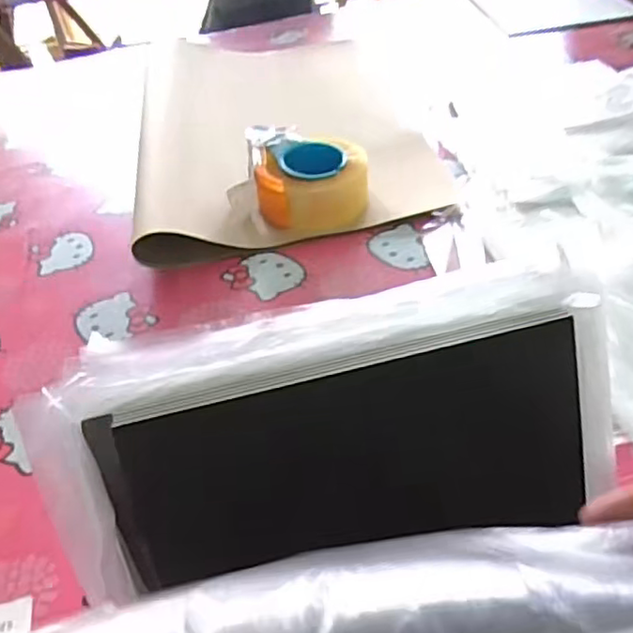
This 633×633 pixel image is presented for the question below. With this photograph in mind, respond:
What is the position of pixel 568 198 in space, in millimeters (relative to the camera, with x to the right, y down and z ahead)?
(267, -125, 659)

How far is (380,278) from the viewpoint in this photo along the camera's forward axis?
2.093 ft

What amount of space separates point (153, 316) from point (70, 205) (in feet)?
0.929

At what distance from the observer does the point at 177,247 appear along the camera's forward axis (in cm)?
67.3

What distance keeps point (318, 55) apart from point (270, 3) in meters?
0.657

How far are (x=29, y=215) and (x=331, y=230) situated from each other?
1.327 feet

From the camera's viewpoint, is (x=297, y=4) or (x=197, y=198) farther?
(x=297, y=4)

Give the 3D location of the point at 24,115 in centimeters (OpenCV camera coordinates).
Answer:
(-50.5, -34.7, 107.7)

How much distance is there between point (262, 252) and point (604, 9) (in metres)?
0.848

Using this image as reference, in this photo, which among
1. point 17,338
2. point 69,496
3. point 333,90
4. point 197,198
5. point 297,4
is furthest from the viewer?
point 297,4

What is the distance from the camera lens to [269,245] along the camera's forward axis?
0.695 m

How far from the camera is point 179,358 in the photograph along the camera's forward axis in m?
0.334

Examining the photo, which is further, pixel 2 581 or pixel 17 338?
pixel 17 338

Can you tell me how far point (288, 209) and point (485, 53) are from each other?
57.7 centimetres

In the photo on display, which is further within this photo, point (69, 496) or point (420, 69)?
point (420, 69)

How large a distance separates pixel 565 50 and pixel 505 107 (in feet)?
0.767

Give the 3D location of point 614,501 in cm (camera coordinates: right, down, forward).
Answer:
(13.4, 8.3, 28.0)

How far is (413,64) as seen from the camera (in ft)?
3.497

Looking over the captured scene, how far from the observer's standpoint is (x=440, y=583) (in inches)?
7.04

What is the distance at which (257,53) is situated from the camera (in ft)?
3.858

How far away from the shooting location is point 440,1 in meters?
1.292

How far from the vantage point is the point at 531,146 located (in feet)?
2.512

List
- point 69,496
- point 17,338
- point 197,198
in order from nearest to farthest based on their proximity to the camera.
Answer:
point 69,496 < point 17,338 < point 197,198
